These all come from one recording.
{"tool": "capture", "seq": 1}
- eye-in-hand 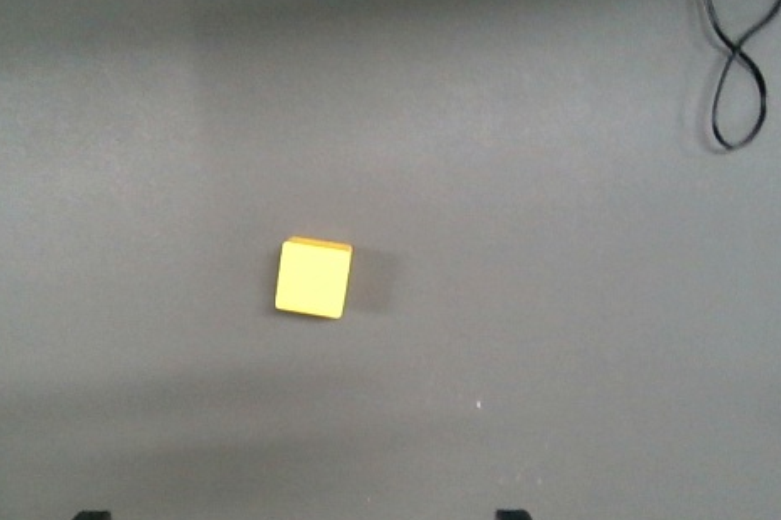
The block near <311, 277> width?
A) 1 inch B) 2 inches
B)
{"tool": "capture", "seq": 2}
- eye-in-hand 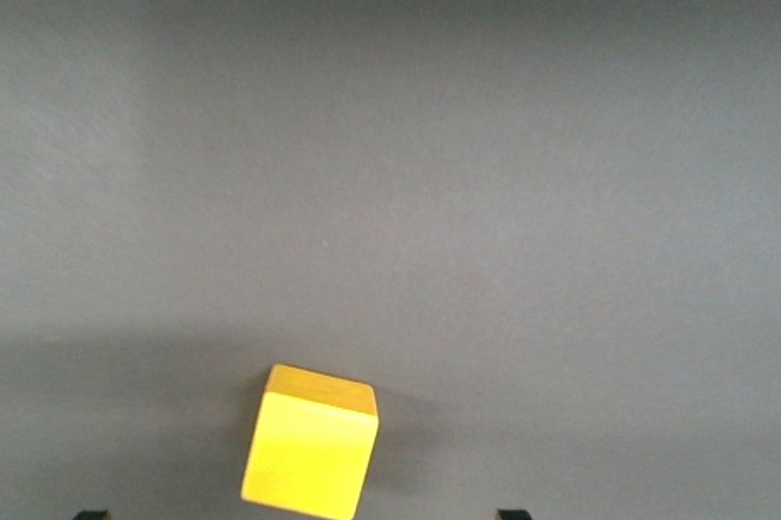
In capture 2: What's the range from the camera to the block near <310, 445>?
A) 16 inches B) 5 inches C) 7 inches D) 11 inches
D)
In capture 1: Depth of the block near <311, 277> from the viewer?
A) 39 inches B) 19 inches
B)
